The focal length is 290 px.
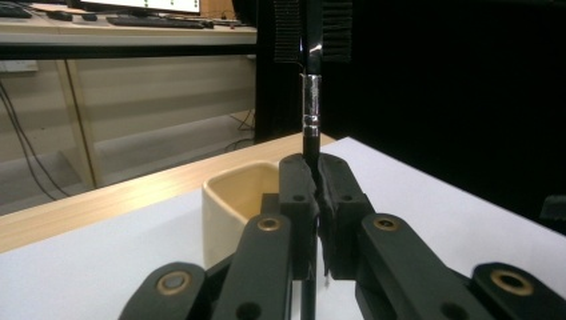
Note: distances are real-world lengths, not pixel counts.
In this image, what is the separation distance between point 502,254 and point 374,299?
41.4cm

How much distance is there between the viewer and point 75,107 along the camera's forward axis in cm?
119.8

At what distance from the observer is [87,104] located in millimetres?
1235

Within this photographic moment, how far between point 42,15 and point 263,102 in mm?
981

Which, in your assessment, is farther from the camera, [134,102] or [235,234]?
[134,102]

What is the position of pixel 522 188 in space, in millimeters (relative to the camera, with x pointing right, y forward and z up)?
(625, 744, -76)

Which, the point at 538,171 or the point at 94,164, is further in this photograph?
the point at 94,164

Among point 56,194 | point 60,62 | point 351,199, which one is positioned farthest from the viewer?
point 56,194

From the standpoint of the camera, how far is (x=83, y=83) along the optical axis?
119.2 centimetres

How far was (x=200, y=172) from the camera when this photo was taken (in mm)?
487

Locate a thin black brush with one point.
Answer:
(310, 100)

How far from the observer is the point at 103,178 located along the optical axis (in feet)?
4.790

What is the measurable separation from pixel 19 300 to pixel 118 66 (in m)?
1.248

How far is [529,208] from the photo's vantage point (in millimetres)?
756

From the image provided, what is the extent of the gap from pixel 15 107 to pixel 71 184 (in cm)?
46.2

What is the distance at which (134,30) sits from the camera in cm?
121.4

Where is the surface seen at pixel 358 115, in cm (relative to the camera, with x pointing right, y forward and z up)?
(26.3, 99.6, 15.3)

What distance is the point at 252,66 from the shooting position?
178.8 cm
